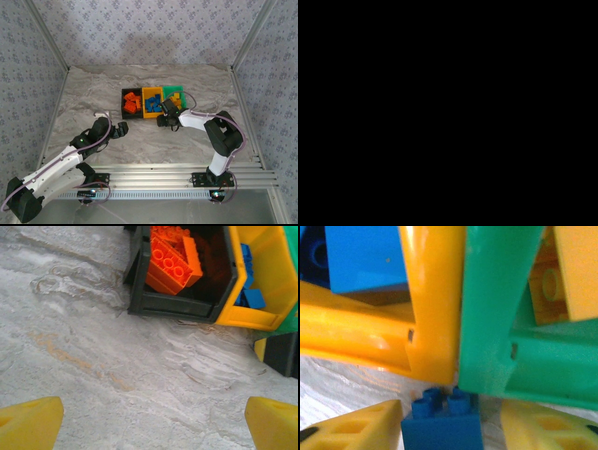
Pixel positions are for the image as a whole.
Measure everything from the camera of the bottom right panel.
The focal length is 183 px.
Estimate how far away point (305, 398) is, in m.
0.114
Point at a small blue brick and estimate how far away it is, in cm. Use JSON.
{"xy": [441, 429], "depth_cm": 6.9}
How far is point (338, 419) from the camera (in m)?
0.070
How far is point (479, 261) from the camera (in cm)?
2.8
